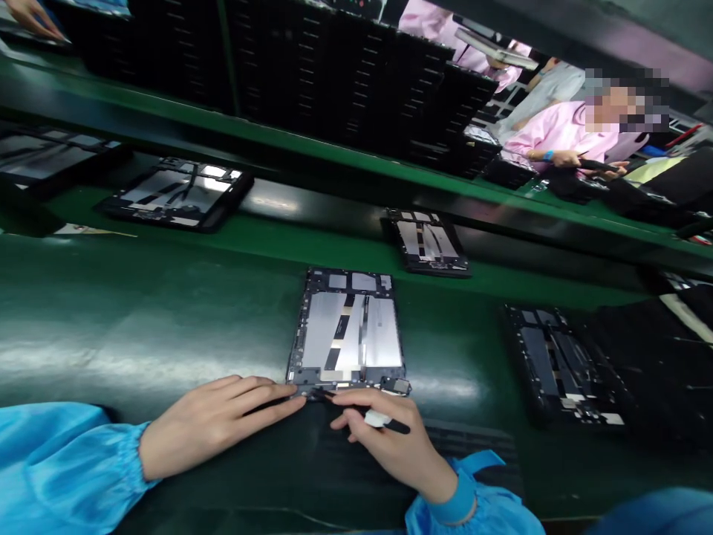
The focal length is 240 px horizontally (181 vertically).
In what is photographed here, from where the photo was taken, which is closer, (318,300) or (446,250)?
(318,300)

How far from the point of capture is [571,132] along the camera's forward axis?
102.6 centimetres

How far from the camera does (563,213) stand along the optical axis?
1.018m

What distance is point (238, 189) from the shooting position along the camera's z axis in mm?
519

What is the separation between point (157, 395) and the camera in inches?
10.56

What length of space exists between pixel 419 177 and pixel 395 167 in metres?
0.095

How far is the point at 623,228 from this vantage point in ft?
3.480

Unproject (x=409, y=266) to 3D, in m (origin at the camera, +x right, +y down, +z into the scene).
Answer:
(0.110, -0.002, 0.477)

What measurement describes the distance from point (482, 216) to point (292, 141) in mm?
838

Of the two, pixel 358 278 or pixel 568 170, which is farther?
pixel 568 170

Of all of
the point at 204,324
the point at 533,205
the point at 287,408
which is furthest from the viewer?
the point at 533,205

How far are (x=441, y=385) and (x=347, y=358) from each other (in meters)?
0.156

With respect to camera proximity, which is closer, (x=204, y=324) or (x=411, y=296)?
(x=204, y=324)

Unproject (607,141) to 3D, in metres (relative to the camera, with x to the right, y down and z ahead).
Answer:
(1.165, -0.774, 1.046)

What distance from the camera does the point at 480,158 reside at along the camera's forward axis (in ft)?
2.738

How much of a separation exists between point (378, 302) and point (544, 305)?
38.7 centimetres

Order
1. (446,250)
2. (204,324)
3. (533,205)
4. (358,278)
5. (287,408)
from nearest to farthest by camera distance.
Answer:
1. (287,408)
2. (204,324)
3. (358,278)
4. (446,250)
5. (533,205)

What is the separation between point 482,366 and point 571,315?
297 millimetres

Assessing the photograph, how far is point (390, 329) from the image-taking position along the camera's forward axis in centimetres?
35.7

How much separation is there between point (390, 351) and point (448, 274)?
253 mm

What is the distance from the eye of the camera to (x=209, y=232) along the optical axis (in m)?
0.425

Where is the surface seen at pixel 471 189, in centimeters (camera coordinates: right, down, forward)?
(45.3, -40.7, 90.9)

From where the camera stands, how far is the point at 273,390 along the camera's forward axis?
24.3cm
